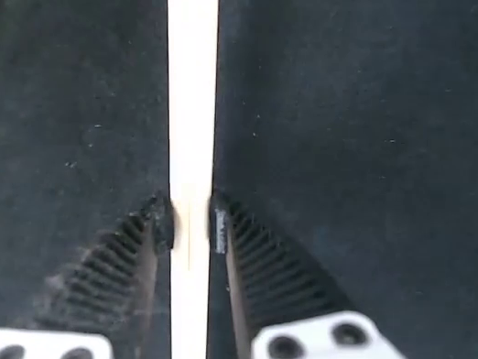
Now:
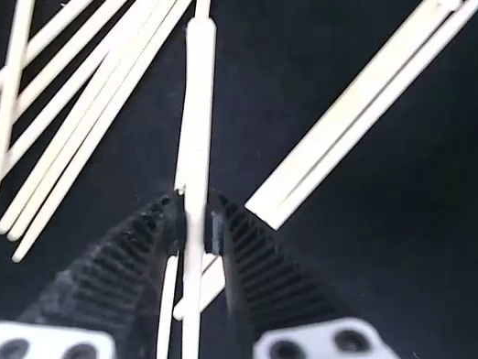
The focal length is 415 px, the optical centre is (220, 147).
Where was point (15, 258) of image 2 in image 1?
out of view
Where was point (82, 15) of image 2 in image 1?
out of view
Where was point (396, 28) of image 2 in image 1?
out of view
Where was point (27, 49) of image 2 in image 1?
out of view
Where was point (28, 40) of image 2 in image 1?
out of view
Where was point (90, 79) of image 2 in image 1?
out of view
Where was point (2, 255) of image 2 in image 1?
out of view
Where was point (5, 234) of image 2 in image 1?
out of view
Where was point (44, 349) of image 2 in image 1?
on the gripper
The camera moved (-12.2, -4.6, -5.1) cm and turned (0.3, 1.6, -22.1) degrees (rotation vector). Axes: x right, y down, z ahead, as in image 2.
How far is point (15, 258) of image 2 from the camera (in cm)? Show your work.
In image 1: out of view, so can't triangulate
Depth ≈ 20.2 cm
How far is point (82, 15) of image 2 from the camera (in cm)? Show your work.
In image 1: out of view, so can't triangulate
Depth ≈ 17.5 cm
